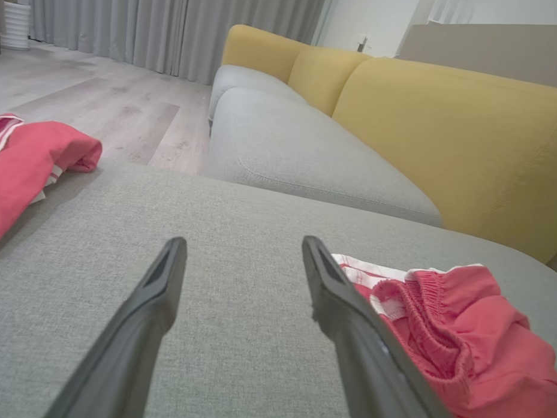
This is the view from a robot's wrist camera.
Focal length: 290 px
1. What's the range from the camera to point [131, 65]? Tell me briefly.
Point [131, 65] lies at roughly 3135 mm from the camera.
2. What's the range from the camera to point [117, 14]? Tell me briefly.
Point [117, 14] lies at roughly 2946 mm from the camera.
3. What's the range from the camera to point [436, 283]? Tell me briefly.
Point [436, 283] lies at roughly 258 mm from the camera.
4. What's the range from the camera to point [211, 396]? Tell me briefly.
Point [211, 396] lies at roughly 164 mm from the camera.
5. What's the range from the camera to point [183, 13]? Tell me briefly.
Point [183, 13] lies at roughly 3067 mm from the camera.
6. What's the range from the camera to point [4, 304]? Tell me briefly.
Point [4, 304] lies at roughly 161 mm from the camera.
